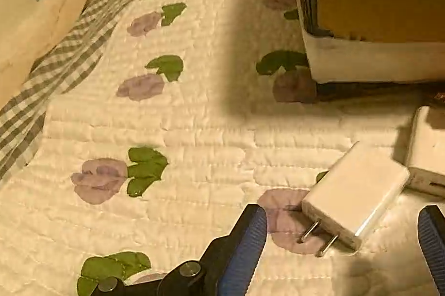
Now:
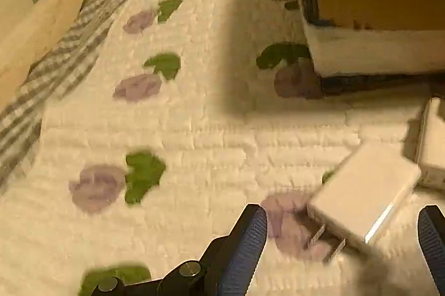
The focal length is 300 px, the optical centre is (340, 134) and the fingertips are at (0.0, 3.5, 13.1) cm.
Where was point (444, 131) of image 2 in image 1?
[432, 137]
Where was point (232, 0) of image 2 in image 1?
[234, 8]
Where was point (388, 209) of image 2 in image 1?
[377, 208]
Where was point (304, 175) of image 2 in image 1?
[300, 174]
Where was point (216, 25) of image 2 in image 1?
[218, 31]
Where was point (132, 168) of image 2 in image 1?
[135, 162]
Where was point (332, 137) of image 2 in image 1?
[326, 140]
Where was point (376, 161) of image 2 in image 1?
[367, 163]
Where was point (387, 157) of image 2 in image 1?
[378, 160]
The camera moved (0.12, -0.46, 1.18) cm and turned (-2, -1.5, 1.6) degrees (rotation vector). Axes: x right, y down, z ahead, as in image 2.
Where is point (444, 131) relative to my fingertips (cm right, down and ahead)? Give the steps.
Same point in image 1: (432, 137)
Lens distortion: small
With the camera's turn undone = (432, 137) rotated by (2, 1.5, -1.6) degrees = (441, 124)
Shift in y = 124 - 131 = -7 px, too small to triangulate
Depth by eye ≈ 16.6 cm
Right of the camera ≈ 6.0 cm
Down from the camera ≈ -0.2 cm
From the fingertips = (right, down, depth) - fingertips = (6.0, -0.2, 16.6) - (0.0, 3.5, 13.1) = (6.0, -3.7, 3.5) cm
Is that point where the fingertips would close? no
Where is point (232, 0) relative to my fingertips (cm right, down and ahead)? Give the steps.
Same point in image 1: (234, 8)
Lens distortion: too large to triangulate
Depth by eye ≈ 25.7 cm
Right of the camera ≈ -10.6 cm
Down from the camera ≈ -13.1 cm
From the fingertips = (right, down, depth) - fingertips = (-10.6, -13.1, 25.7) - (0.0, 3.5, 13.1) = (-10.6, -16.6, 12.6) cm
Is that point where the fingertips would close? no
